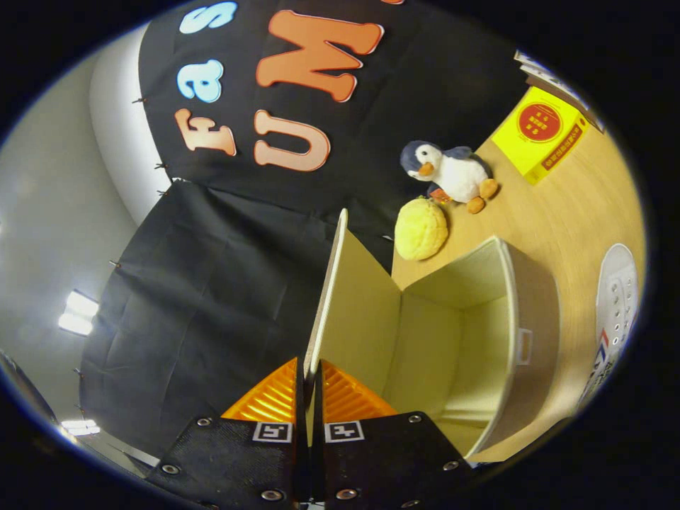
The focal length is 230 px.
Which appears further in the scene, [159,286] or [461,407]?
[159,286]

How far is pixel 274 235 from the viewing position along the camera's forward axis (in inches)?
41.53

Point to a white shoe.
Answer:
[615,312]

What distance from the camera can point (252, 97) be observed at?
0.550 m

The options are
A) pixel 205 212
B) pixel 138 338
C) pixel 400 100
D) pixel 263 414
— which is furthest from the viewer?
pixel 205 212

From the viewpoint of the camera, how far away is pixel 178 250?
895 mm

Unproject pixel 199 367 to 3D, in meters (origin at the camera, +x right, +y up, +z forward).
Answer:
(-0.541, -0.516, 0.691)

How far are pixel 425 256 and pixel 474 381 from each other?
1.254ft

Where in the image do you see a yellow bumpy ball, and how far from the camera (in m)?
[421, 228], 0.543 m

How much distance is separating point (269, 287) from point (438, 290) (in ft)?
2.474

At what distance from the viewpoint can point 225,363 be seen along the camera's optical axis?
735 millimetres

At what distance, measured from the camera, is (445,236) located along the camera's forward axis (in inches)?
21.29

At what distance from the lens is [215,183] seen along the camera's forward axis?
41.67 inches

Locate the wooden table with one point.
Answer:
[555,212]

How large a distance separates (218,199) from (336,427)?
1.250 meters

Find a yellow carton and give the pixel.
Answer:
(537, 134)

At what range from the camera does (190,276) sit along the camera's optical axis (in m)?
0.859

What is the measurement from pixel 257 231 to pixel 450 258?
849mm

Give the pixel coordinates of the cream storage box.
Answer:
(506, 333)

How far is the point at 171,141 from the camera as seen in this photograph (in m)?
0.765

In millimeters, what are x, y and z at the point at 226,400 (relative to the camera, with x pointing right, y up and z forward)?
(-425, -661, 660)

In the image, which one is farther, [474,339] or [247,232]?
[247,232]

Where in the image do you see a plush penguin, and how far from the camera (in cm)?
(449, 173), 43.9 cm
